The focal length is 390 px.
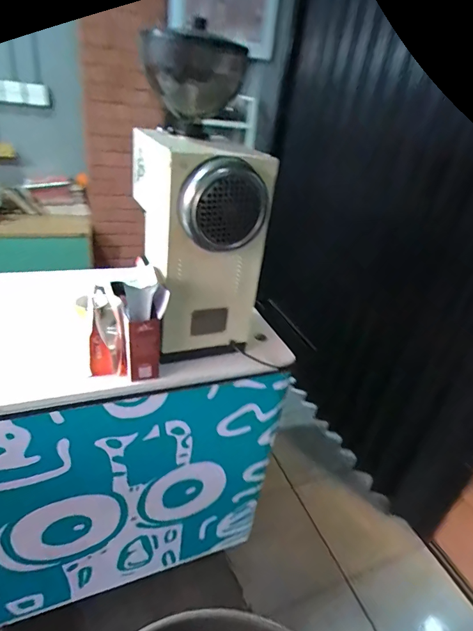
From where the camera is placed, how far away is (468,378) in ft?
4.016

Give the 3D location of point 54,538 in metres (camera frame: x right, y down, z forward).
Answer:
(-0.441, 0.540, 0.933)

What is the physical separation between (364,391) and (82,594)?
121.9cm

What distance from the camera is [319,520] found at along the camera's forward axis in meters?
1.548

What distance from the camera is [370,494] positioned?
5.229ft

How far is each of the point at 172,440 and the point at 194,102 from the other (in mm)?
779

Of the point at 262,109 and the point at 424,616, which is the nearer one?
the point at 424,616

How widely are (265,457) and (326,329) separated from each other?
0.763 meters

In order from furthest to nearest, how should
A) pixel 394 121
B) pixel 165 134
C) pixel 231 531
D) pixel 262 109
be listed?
pixel 262 109 → pixel 394 121 → pixel 231 531 → pixel 165 134

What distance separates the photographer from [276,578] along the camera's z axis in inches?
55.91

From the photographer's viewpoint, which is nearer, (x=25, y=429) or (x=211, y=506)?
(x=25, y=429)

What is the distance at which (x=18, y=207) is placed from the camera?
68.09 inches

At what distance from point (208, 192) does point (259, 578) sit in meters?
1.411

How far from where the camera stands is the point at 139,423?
33.55 inches

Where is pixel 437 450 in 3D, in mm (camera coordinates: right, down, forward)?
(705, 472, 1351)

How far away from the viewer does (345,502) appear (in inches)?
62.98

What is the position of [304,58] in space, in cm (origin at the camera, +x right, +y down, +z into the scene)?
(29.5, -111.3, 167.2)

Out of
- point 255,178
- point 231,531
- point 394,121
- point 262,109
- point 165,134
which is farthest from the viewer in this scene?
point 262,109

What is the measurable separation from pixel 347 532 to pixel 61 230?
1717mm

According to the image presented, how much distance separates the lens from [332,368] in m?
1.718

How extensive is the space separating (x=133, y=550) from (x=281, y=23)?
6.453 feet

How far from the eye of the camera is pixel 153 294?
0.736 meters

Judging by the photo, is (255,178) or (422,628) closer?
(255,178)
